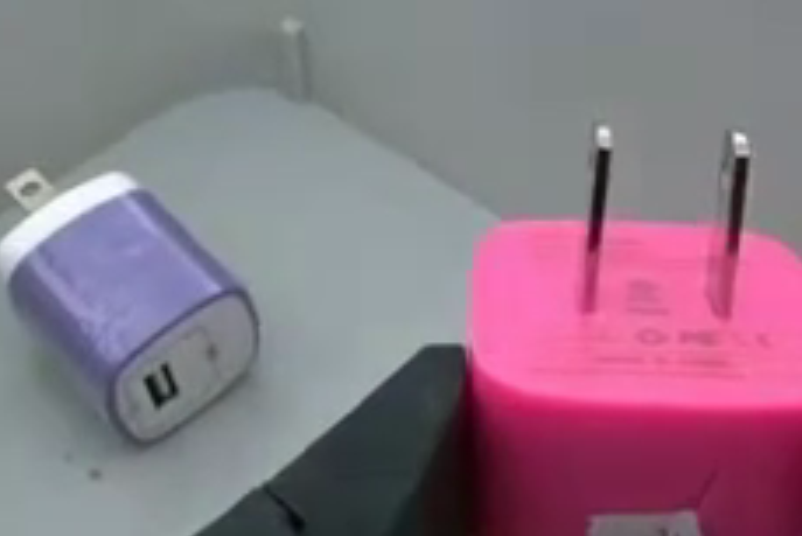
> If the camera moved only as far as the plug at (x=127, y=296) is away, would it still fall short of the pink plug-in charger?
no
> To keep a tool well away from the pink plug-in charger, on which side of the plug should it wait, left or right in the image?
left
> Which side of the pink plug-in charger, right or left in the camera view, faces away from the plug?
right
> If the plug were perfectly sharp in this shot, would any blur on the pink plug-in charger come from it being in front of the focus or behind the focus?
in front of the focus
